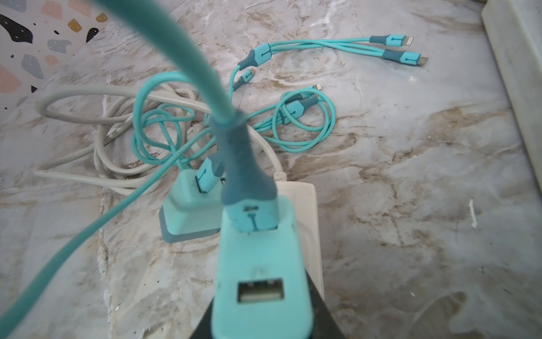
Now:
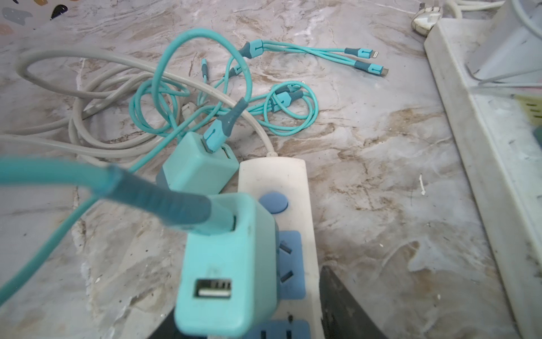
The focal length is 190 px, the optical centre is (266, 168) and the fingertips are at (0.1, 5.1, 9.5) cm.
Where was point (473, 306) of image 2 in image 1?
out of view
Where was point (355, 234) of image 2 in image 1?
[379, 278]
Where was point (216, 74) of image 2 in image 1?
[226, 84]
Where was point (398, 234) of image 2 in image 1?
[437, 281]
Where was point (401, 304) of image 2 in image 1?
out of view
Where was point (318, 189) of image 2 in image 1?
[335, 218]
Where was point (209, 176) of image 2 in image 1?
[204, 216]
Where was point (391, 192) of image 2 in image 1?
[427, 223]
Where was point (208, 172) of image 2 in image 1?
[203, 213]
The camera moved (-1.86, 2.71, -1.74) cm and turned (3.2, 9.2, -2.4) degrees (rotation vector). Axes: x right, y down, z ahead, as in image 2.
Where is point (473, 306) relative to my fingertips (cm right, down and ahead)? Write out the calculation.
Same point in image 1: out of view, so can't triangulate
Estimated depth ≈ 11.8 cm
Right of the camera ≈ 12.9 cm
Down from the camera ≈ 8.0 cm
Offset = (right, down, depth) − fingertips = (12.9, 8.0, 11.8) − (0.1, 5.1, 9.5) = (12.8, 2.9, 2.3) cm
Between the fingers? no
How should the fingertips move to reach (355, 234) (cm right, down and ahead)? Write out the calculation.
Same point in image 1: (379, 278)
Lens distortion: small
With the camera's turn undone = (379, 278) rotated by (-3.2, -9.2, 2.4) degrees = (339, 287)
Disparity in y = 287 − 234 = 53 px
Pixels from centre = 287 − 168 = 119 px
Depth = (focal length × move down − pixels from centre × move ahead) ÷ disparity = (190 × 2.71 − 119 × (-1.74)) ÷ 53 = (514.9 − (-207.06)) ÷ 53 = 721.96 ÷ 53 = 13.6 cm
Right of the camera ≈ 6.4 cm
Down from the camera ≈ 4.4 cm
Offset = (right, down, depth) − fingertips = (6.4, 4.4, 13.6) − (0.1, 5.1, 9.5) = (6.3, -0.7, 4.1) cm
Between the fingers? no
